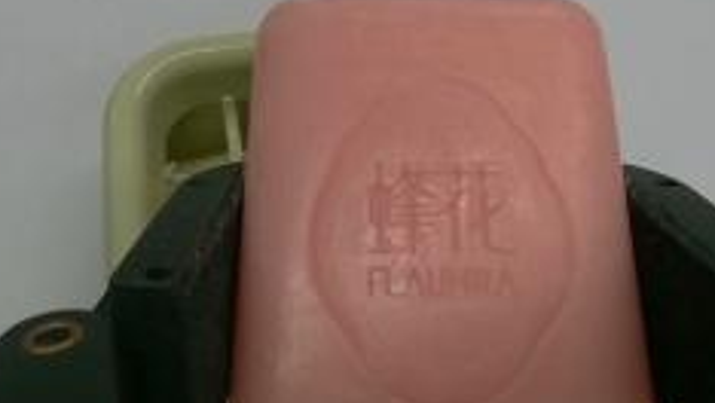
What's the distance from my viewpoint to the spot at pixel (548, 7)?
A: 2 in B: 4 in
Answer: B
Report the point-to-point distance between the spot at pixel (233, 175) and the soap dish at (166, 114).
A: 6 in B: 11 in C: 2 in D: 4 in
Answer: C
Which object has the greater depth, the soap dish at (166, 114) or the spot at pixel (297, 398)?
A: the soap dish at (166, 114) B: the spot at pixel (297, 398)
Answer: A
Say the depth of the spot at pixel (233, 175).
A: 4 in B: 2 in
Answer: A
